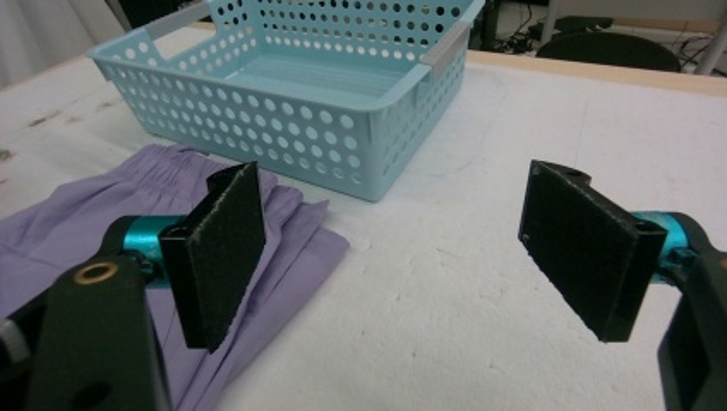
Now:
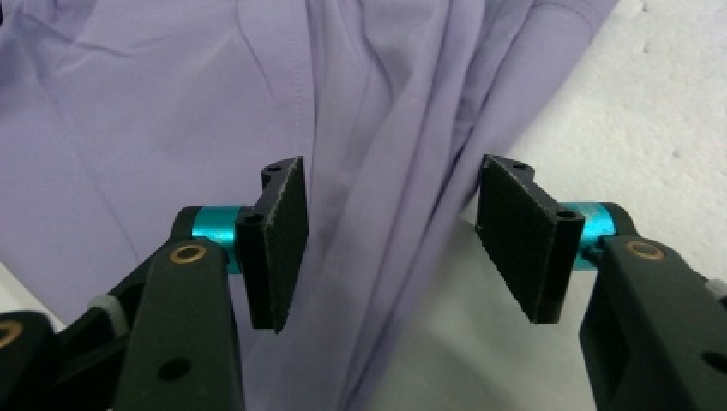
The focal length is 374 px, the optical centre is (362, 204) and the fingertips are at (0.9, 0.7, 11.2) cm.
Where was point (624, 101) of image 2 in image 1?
[346, 301]
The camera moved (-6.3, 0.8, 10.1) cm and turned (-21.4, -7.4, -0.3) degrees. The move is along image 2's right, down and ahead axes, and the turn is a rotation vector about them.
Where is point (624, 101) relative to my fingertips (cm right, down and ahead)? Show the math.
Match in image 1: (346, 301)
Lens distortion: small
Without the rotation = (346, 301) rotated by (21.4, 7.4, 0.3) degrees = (395, 159)
Shift in x = 395 − 624 = -229 px
Pixels from centre = 395 − 362 = 33 px
Depth = (focal length × move right − pixels from centre × move ahead) / shift = (374 × (-6.3) − 33 × 10.1) / (-229) = (-2356.2 − 333.3) / (-229) = -2689.5 / (-229) = 11.7 cm
Right of the camera = (x − centre x) × depth / focal length = (624 − 362) × 11.7 / 374 = 8.2 cm
Down from the camera = (y − centre y) × depth / focal length = (101 − 204) × 11.7 / 374 = -3.2 cm
From the fingertips = (right, down, depth) − fingertips = (8.2, -3.2, 11.7) − (0.9, 0.7, 11.2) = (7.3, -3.9, 0.5) cm
Between the fingers? no
